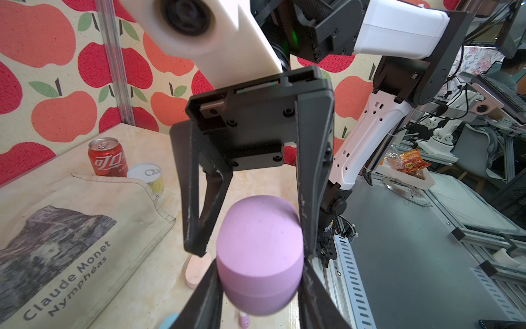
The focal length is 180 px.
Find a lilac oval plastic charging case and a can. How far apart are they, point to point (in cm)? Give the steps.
Lilac oval plastic charging case: pixel (260, 238), depth ≈ 8.6 cm
Can: pixel (105, 151), depth ≈ 41.0 cm
Gap across the image ≈ 34.9 cm
Depth gap = 41.0 - 8.6 = 32.4 cm
Straight-line distance = √(gap across the image² + depth gap²) = √(34.9² + 32.4²) = 47.6 cm
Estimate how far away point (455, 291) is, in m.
0.43
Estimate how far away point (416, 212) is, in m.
0.64
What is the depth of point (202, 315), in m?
0.06
